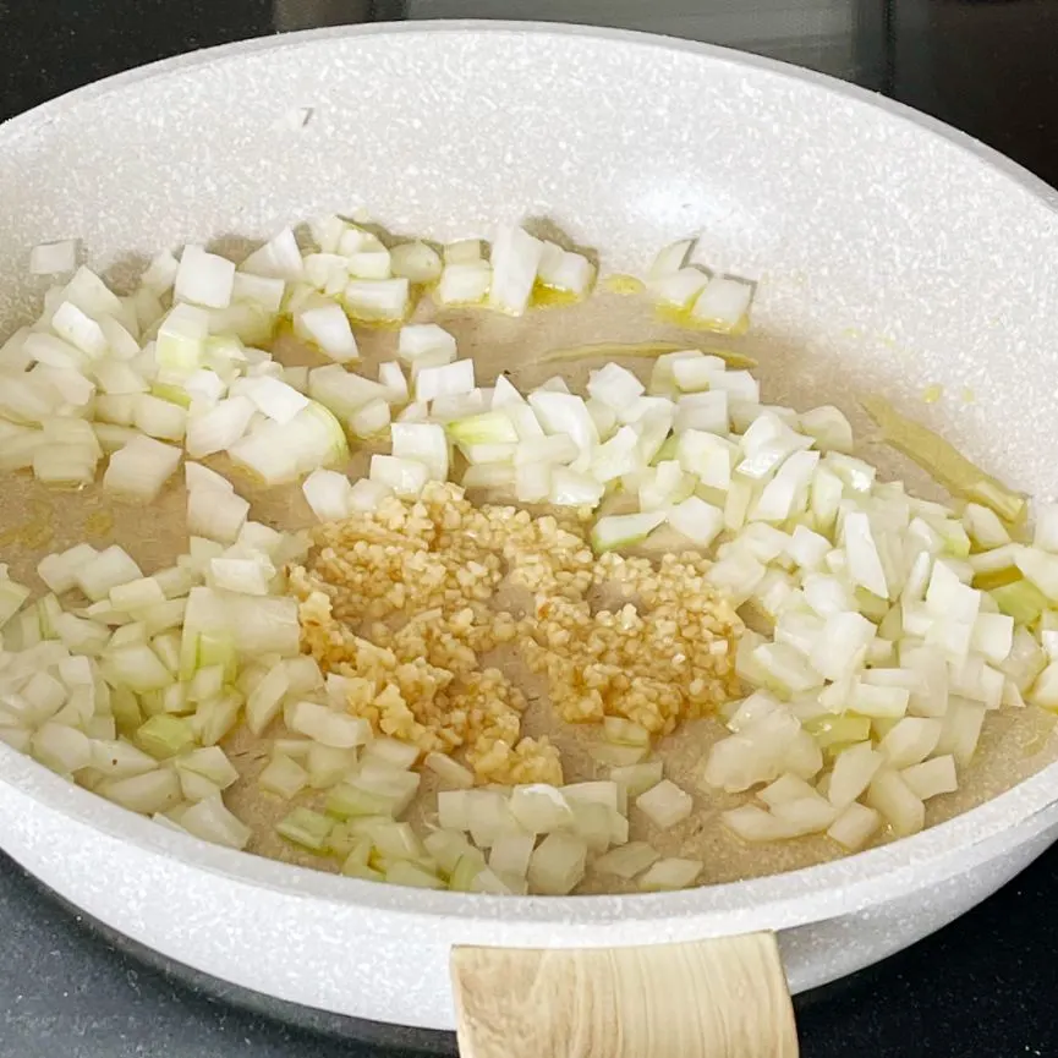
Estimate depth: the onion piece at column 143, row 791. ~19.3 inches
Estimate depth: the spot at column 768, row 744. ~20.1 inches
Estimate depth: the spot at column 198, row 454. ~22.7 inches
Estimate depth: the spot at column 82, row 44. ~27.6 inches
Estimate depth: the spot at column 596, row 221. ~24.8 inches
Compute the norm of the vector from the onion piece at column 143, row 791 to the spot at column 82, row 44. ~11.6 inches
